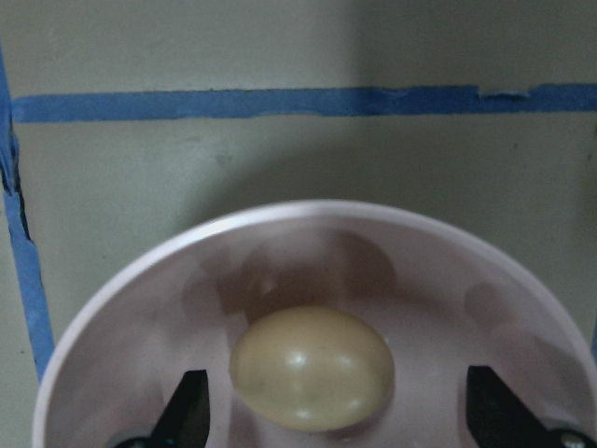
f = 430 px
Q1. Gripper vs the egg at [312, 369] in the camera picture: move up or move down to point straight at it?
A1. up

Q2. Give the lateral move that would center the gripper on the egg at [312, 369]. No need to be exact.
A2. left: 0.01 m

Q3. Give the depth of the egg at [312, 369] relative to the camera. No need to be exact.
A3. 0.14 m

